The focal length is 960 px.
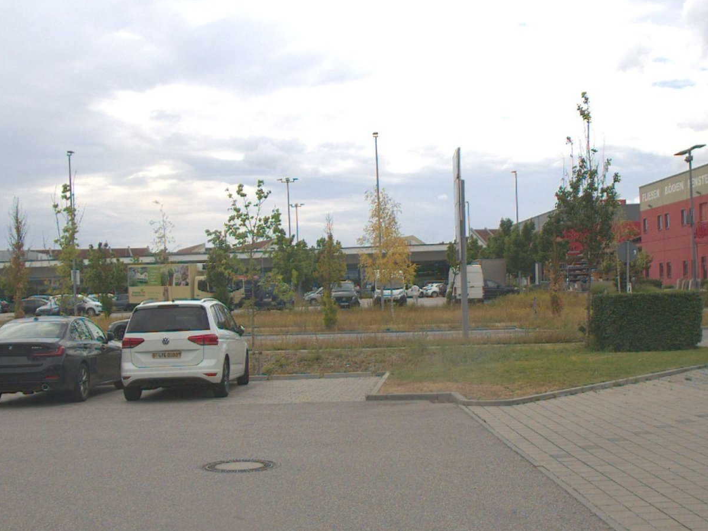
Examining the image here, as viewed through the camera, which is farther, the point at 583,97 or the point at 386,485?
the point at 583,97

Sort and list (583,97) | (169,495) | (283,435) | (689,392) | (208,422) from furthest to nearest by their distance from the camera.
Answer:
(583,97) > (689,392) > (208,422) > (283,435) > (169,495)

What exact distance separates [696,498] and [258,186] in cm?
1796

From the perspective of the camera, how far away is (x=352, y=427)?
11445 millimetres

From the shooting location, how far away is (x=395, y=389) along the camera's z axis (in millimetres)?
16096

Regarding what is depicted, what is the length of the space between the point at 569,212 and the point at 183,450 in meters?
16.4

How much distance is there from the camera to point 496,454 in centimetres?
934

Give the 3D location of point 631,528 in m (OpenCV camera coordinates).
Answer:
(1.85, 1.67, 6.34)

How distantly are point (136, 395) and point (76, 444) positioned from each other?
5.71 metres

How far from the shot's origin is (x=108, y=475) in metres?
8.70

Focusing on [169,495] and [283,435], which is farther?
[283,435]

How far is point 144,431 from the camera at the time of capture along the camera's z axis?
11.7 m

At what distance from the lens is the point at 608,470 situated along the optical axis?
8.32 meters

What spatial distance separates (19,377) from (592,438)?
31.8 ft

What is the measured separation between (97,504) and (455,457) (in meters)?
3.45

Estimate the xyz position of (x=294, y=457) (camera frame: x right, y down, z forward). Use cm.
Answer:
(-59, 181, 939)

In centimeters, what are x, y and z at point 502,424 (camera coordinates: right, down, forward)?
(179, 183, 1150)

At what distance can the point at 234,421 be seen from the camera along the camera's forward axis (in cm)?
1242

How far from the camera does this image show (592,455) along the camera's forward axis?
914 cm

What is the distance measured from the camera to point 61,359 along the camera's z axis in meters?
15.8

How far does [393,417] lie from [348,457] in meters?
3.13

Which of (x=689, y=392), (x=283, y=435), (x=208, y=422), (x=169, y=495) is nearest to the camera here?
(x=169, y=495)

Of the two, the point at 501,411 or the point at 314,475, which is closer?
the point at 314,475
